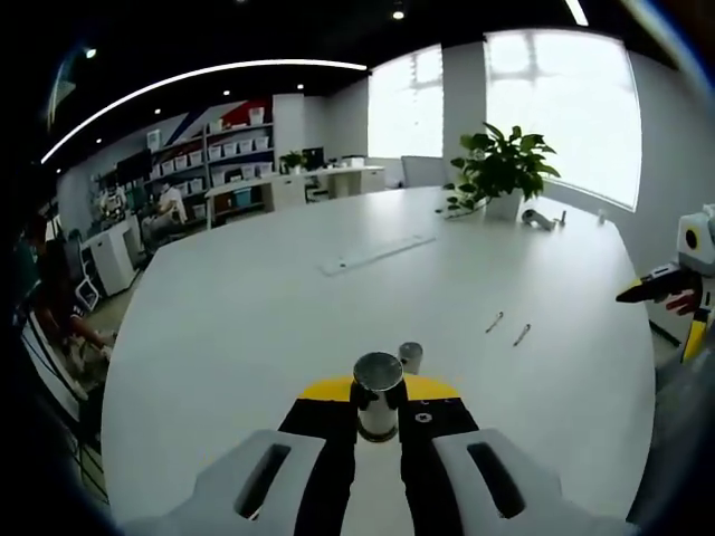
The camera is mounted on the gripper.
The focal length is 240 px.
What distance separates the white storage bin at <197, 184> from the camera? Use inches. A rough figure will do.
The distance between the lens and the white storage bin at <197, 184> is 139 inches.
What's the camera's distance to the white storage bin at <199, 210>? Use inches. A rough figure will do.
The z-distance from the camera to the white storage bin at <199, 210> is 143 inches.
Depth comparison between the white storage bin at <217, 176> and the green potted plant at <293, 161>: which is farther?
Of the two, the white storage bin at <217, 176> and the green potted plant at <293, 161>, the farther is the white storage bin.
